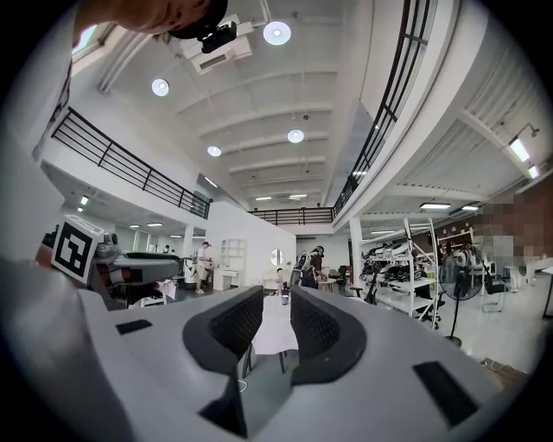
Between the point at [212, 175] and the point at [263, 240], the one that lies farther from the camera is the point at [212, 175].
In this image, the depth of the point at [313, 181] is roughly 26.9 ft.
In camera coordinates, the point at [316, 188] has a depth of 29.5 ft.
